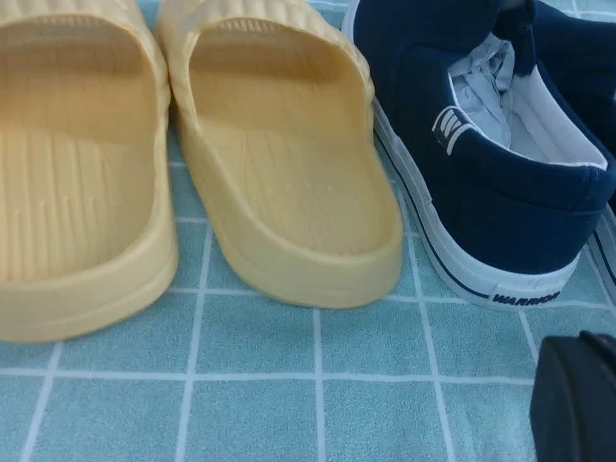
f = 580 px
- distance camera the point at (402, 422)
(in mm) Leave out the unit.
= 260
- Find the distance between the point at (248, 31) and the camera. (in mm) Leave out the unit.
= 376
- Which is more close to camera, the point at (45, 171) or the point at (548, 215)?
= point at (548, 215)
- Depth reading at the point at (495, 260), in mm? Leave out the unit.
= 282
